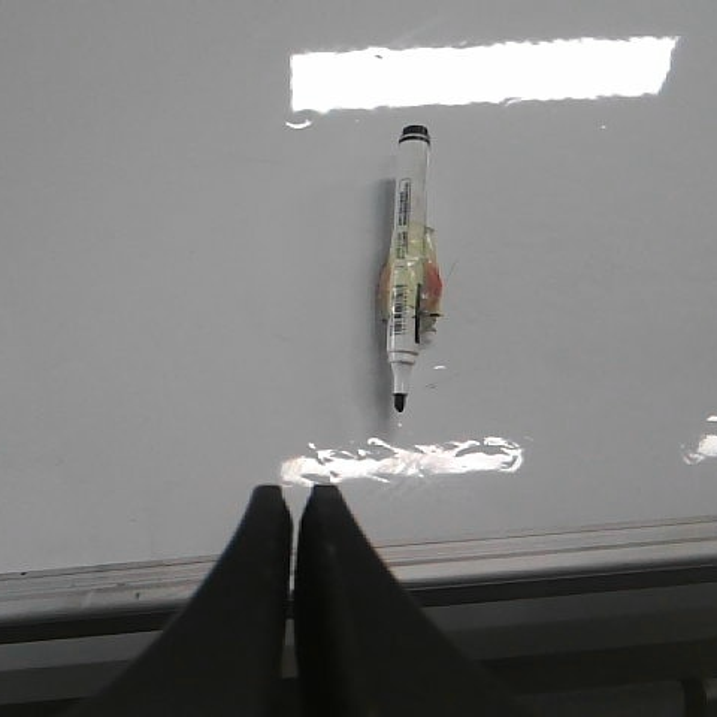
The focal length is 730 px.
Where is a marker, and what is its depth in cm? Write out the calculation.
Pixel: (411, 247)
Edge pixels: (411, 126), (411, 374)
Size in the image = 374 − 126 = 248 px
Real size ≈ 11.9 cm
Depth = focal length × real size / size in the image = 730 × 11.9 / 248 = 35.0 cm
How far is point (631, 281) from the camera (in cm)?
36.8
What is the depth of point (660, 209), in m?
0.380
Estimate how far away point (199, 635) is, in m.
0.074
